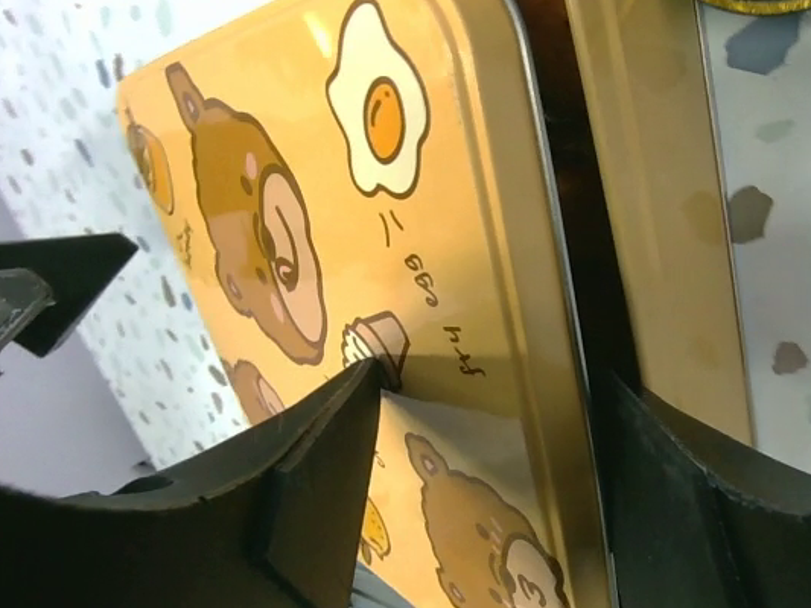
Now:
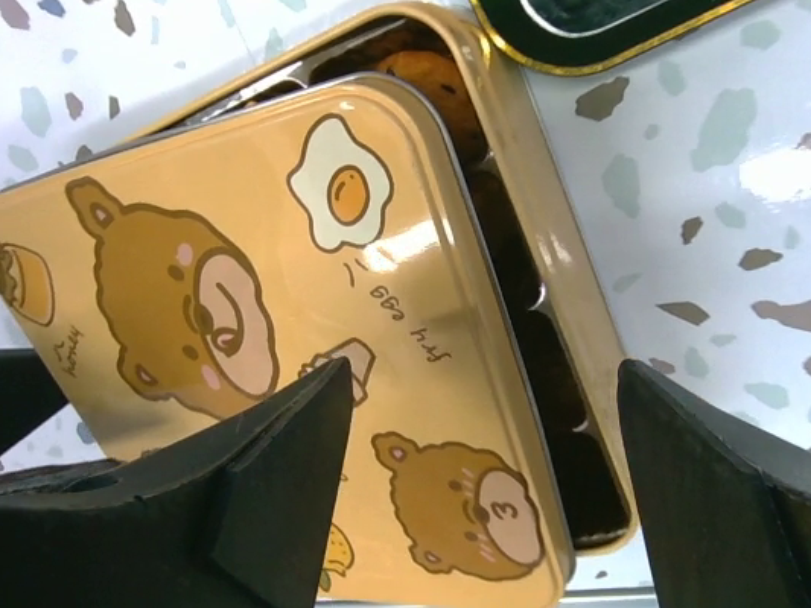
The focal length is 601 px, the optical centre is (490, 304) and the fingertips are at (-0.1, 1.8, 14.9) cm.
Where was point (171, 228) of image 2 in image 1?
[239, 133]
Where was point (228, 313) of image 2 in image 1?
[286, 243]
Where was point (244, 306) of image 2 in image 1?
[297, 239]
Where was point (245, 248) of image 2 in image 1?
[295, 171]
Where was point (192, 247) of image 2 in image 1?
[255, 158]
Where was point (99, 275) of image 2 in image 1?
[196, 173]
